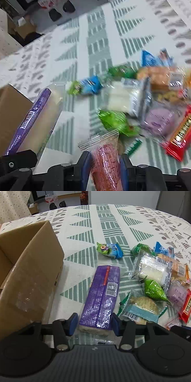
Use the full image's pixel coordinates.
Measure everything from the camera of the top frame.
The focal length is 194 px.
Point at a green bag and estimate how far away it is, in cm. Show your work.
Position in the image: (115, 121)
Opposite edges: (97, 115), (139, 130)
Apparent size = √((139 − 97)² + (130 − 115)²) = 45 px
True size ≈ 5.9 cm
Distance = focal length × true size ÷ apparent size = 194 × 5.9 ÷ 45 = 25.4 cm
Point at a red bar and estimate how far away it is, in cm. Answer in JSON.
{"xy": [186, 132], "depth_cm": 20.8}
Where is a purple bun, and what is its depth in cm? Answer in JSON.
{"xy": [159, 117], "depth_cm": 22.6}
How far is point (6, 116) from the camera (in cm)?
27.2
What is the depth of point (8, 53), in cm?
87.9
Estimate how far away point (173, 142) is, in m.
0.209
